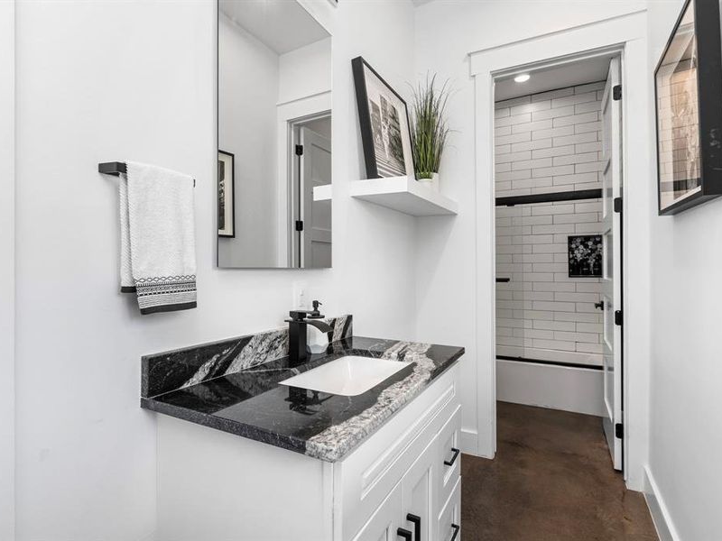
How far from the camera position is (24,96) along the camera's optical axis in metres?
0.85

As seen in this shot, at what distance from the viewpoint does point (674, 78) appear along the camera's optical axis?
1.54 metres

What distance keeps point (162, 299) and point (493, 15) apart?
255 centimetres

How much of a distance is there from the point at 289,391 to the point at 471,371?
5.64 feet

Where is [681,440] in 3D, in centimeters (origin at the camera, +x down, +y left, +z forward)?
(66, -124, 159)

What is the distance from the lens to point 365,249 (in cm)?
214

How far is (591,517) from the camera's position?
6.42ft

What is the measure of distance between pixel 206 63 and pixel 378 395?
3.56 ft

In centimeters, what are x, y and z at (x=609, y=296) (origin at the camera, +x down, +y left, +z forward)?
(16, -150, 251)

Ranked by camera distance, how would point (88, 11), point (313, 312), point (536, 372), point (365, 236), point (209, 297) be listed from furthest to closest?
point (536, 372)
point (365, 236)
point (313, 312)
point (209, 297)
point (88, 11)

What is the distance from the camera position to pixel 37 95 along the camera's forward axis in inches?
34.2

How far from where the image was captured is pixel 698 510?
1.39 meters

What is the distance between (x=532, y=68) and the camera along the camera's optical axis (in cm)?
245

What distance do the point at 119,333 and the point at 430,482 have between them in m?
1.00

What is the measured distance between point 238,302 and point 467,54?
2163 millimetres

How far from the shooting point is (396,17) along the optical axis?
249 centimetres

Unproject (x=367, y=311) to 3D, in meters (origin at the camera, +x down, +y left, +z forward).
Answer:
(0.21, -0.03, 2.15)

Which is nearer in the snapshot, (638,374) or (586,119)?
(638,374)

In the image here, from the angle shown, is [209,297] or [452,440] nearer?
[209,297]

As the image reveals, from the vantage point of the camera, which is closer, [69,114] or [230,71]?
[69,114]

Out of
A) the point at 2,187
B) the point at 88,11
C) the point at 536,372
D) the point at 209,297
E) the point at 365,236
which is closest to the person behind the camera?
the point at 2,187

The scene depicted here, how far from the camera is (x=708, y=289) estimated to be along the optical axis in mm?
1325

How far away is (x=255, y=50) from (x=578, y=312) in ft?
11.2
